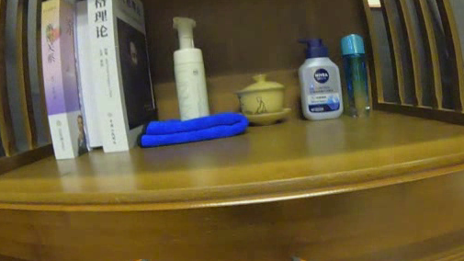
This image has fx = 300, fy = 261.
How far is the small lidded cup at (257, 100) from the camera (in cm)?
43.7
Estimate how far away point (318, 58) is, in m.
0.412
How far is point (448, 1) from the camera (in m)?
0.223
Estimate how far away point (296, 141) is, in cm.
29.0
